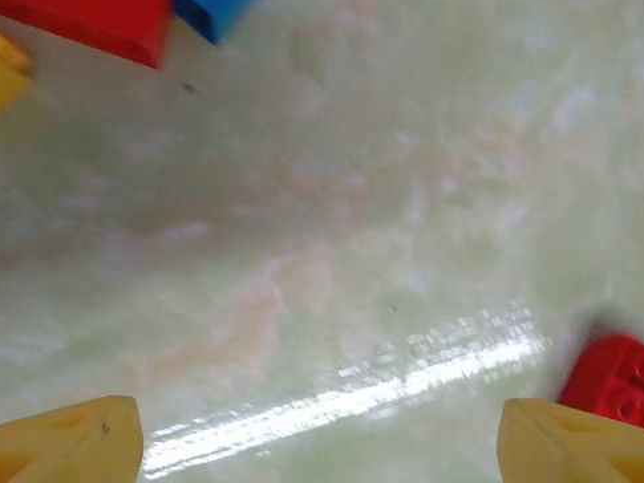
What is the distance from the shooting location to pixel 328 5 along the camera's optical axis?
0.586 feet

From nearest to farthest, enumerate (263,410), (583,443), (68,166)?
(583,443) < (68,166) < (263,410)

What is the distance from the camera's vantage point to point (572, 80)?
19.9 cm

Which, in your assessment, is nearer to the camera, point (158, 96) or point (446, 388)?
point (158, 96)

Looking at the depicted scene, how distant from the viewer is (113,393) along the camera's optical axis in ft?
0.58

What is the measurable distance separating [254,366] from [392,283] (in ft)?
0.19

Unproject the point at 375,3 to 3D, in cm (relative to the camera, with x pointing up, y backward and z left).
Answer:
(8.4, -18.1, -1.9)

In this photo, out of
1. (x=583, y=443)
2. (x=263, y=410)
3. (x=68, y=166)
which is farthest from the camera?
(x=263, y=410)

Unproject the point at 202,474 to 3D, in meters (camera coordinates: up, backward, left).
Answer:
(-0.082, -0.185, 0.042)

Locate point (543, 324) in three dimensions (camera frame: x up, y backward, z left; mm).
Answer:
(-32, -206, -87)

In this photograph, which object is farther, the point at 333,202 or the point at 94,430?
the point at 333,202

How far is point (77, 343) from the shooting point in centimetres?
17.3

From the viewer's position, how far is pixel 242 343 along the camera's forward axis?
0.18 metres

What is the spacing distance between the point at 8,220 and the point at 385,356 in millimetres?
137

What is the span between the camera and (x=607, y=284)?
209mm

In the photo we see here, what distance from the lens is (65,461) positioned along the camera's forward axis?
6.8cm

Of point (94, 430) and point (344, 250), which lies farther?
point (344, 250)

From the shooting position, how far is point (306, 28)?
178mm

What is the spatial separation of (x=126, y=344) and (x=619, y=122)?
0.20m

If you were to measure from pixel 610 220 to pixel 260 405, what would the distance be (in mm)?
153

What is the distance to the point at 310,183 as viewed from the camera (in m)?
0.18

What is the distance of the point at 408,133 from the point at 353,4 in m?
0.05

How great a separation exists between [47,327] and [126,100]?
79 mm
